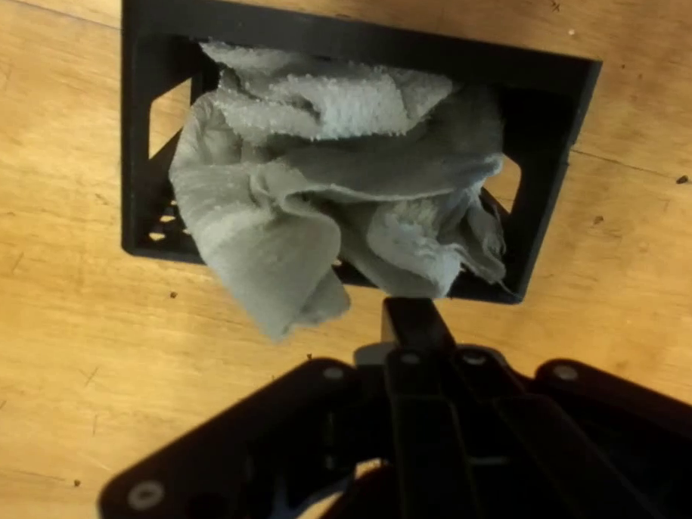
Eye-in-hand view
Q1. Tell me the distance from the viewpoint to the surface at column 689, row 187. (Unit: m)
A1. about 0.319 m

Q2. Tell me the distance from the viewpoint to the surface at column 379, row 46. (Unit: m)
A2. about 0.155 m

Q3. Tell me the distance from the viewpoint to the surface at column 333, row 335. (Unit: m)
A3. about 0.344 m

